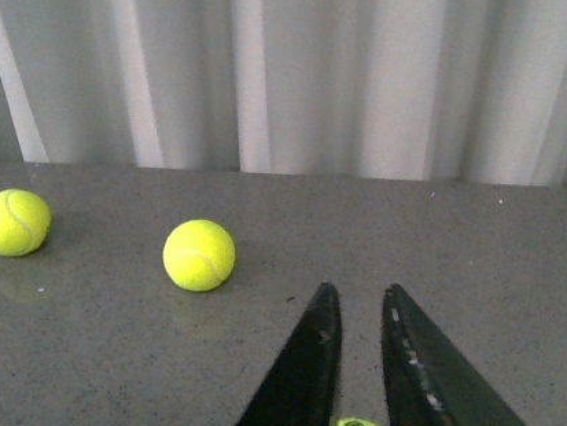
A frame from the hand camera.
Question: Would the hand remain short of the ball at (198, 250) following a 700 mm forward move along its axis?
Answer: No.

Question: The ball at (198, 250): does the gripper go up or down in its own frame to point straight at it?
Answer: Down.

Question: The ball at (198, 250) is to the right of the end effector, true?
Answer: No.

